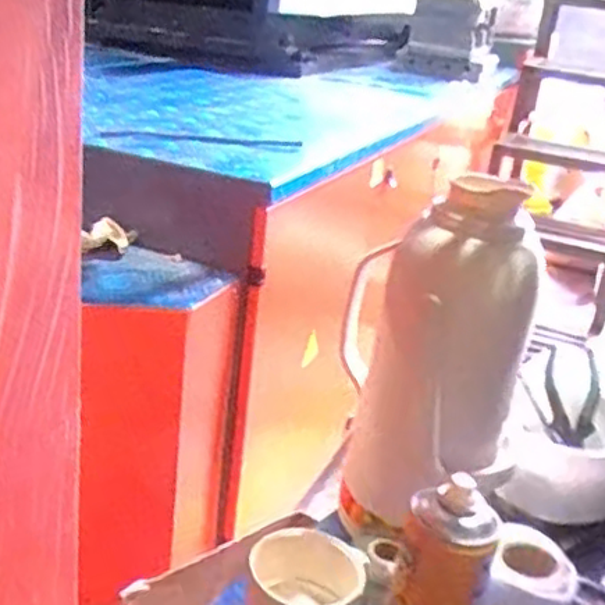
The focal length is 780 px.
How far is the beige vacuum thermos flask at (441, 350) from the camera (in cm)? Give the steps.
Edge pixels: (464, 174), (397, 528)
True span ≈ 32.1 cm
Apparent span = sqrt((464 - 397)^2 + (528 - 174)^2) = 360 px
Depth = focal length * true span / apparent span = 780 * 32.1 / 360 = 69.5 cm
